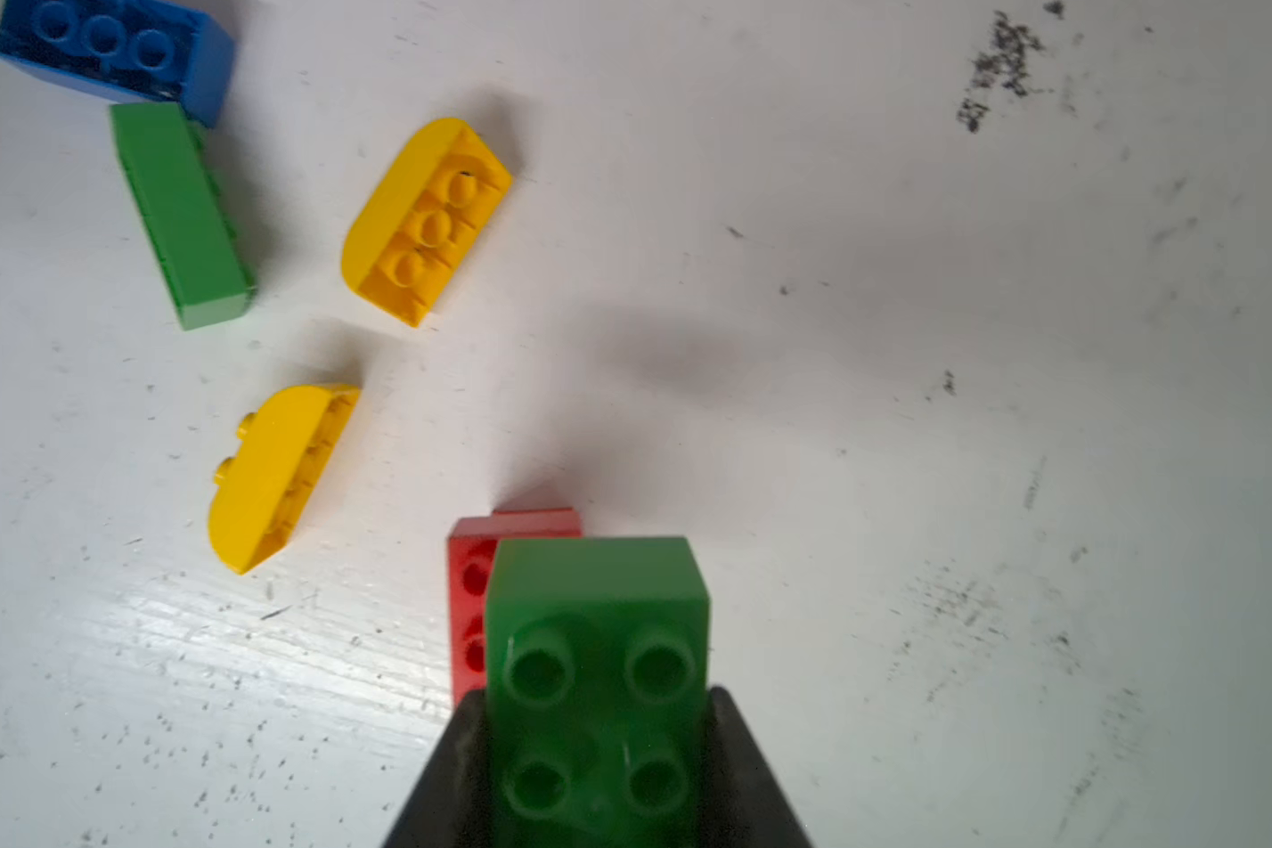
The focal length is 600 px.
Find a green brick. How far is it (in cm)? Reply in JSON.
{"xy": [597, 608], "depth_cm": 8.1}
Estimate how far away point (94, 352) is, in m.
0.222
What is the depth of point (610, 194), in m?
0.235
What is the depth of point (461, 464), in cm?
23.2
